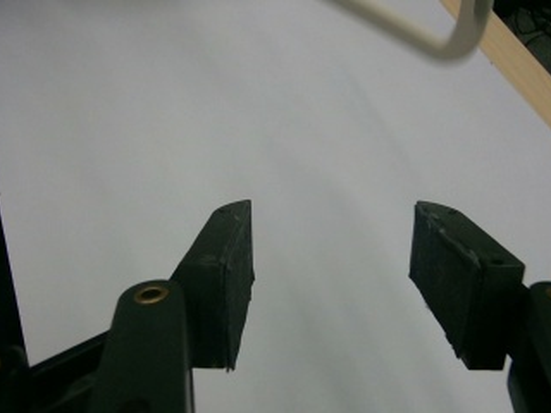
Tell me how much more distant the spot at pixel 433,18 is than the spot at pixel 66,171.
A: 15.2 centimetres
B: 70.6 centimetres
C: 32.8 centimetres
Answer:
A: 15.2 centimetres
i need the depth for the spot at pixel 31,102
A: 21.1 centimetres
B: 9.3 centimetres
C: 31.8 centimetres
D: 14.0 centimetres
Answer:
C: 31.8 centimetres
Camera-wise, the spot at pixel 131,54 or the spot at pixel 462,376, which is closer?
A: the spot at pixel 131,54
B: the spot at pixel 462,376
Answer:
B: the spot at pixel 462,376
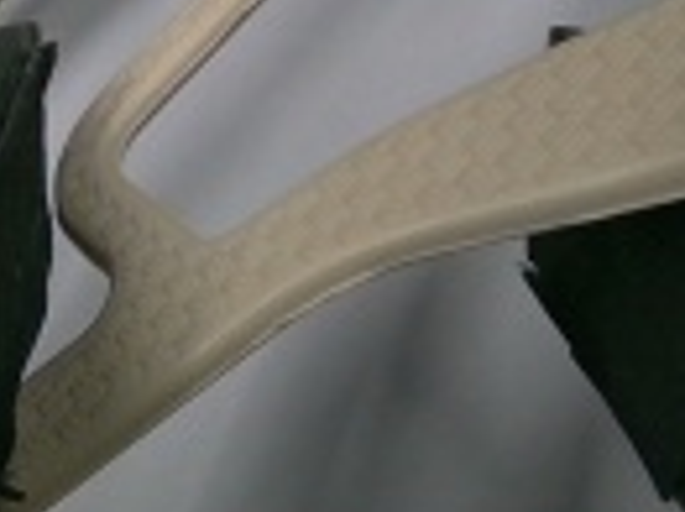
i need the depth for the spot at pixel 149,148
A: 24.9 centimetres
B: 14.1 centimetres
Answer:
B: 14.1 centimetres
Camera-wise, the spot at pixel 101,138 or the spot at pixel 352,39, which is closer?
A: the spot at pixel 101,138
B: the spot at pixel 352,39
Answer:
A: the spot at pixel 101,138
